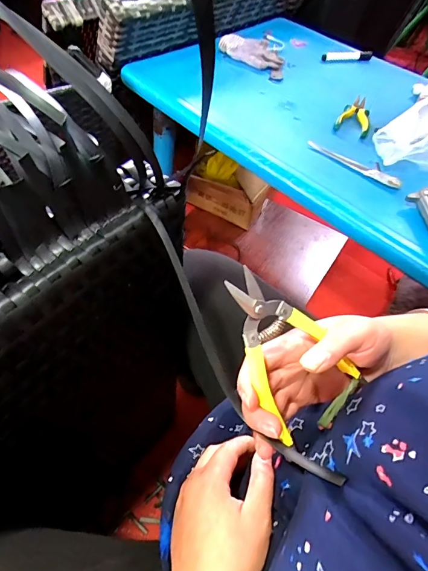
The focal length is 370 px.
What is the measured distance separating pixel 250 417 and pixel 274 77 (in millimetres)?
915

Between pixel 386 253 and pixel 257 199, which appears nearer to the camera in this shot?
pixel 386 253

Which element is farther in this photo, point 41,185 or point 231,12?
point 231,12

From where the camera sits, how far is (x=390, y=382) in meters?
0.262

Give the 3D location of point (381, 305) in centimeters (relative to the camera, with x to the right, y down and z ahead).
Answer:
(51.7, 6.1, 118.6)

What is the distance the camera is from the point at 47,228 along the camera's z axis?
0.262 m

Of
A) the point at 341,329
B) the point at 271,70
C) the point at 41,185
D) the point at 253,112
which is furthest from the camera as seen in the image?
the point at 271,70

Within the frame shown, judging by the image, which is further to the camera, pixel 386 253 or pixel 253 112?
pixel 253 112

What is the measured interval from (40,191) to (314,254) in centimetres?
115.5

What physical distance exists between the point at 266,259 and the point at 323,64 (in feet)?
1.867

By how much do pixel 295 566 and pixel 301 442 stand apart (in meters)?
0.131

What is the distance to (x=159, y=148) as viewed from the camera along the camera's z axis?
1.100m

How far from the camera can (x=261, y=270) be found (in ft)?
4.021

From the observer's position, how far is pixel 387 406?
243 mm

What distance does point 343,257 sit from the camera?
4.007 feet

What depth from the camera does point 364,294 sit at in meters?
1.196

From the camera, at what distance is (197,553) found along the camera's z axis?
263 mm

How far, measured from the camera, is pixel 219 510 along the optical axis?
10.97 inches

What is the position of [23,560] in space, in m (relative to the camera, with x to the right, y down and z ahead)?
(-0.168, 0.242, 0.318)

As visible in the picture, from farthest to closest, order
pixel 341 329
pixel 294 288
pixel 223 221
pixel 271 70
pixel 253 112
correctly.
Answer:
pixel 223 221 > pixel 294 288 > pixel 271 70 > pixel 253 112 > pixel 341 329

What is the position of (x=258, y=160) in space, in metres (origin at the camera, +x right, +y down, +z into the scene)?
(0.084, -0.240, 0.718)

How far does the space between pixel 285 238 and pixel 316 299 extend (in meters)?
0.248

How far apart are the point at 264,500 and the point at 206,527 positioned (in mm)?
51
